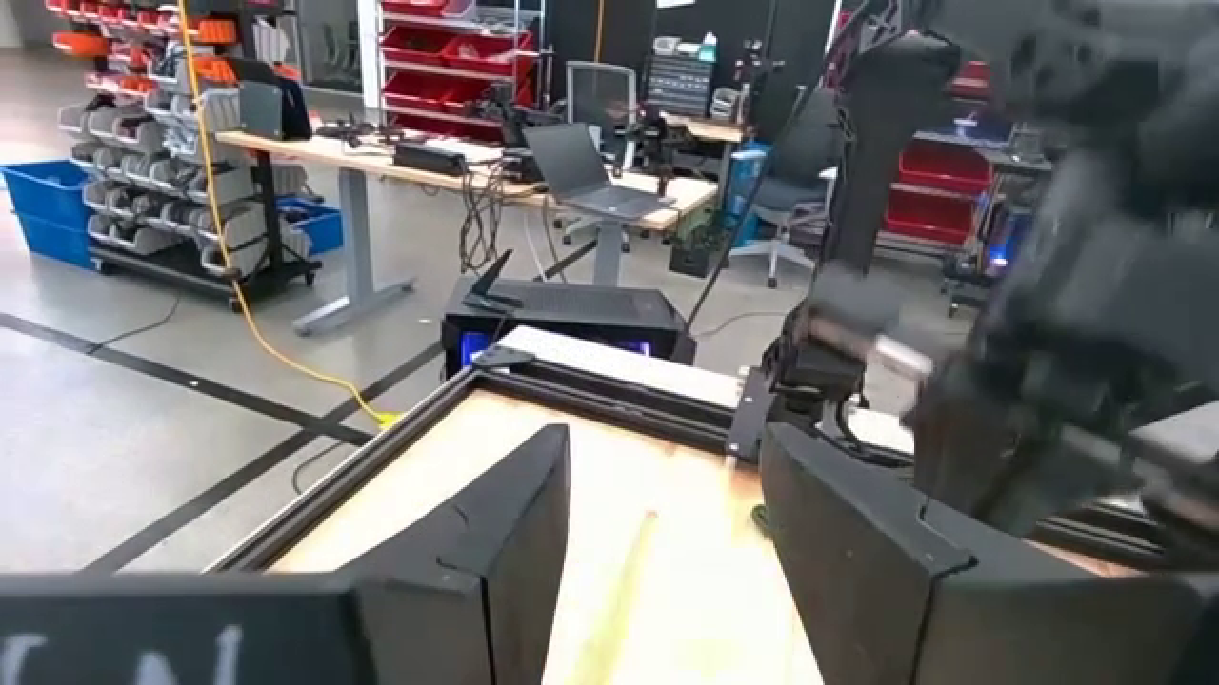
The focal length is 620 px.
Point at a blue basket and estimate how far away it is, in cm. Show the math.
Pixel: (44, 181)
Endpoints: (43, 161), (48, 222)
Size in the image = √((48 - 43)² + (222 - 161)²) = 61 px
Physical size ≈ 30.7 cm
Distance from the camera = focal length · physical size / size in the image = 620 · 30.7 / 61 = 312.0 cm
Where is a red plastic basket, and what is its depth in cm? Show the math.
Pixel: (412, 44)
Endpoints: (381, 41), (442, 48)
Size in the image = √((442 - 381)² + (48 - 41)²) = 61 px
Physical size ≈ 52.2 cm
Distance from the camera = focal length · physical size / size in the image = 620 · 52.2 / 61 = 530.6 cm
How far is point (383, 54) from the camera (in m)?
5.095
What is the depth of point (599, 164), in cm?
214.5
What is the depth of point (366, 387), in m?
2.351
